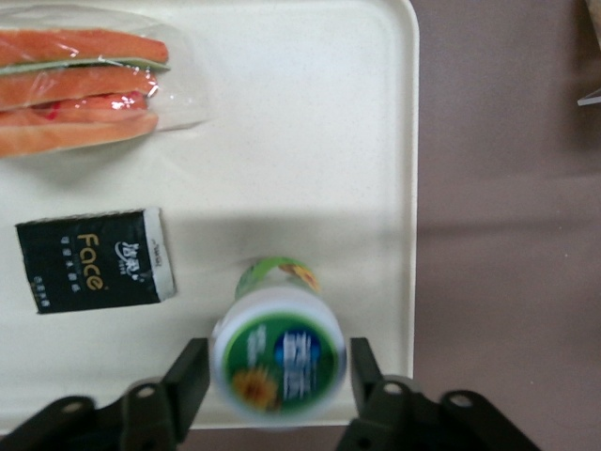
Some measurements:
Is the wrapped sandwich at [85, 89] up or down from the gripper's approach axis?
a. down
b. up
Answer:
b
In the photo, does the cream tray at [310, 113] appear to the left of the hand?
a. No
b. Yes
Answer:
a
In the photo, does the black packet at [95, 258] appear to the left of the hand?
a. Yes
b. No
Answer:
a
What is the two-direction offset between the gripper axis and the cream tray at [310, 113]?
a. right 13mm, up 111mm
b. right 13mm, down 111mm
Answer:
a
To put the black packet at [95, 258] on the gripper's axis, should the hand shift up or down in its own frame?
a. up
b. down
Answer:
a
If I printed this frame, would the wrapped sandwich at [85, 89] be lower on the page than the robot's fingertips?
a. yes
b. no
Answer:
b
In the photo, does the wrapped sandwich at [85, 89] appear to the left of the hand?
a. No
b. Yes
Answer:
b
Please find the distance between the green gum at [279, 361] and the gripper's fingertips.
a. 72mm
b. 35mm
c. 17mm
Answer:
c
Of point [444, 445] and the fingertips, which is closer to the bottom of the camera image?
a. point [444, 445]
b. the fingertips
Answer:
a
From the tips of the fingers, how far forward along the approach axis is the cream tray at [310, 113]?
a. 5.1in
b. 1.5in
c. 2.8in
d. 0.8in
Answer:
c
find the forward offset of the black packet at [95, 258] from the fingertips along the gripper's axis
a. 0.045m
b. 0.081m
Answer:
a
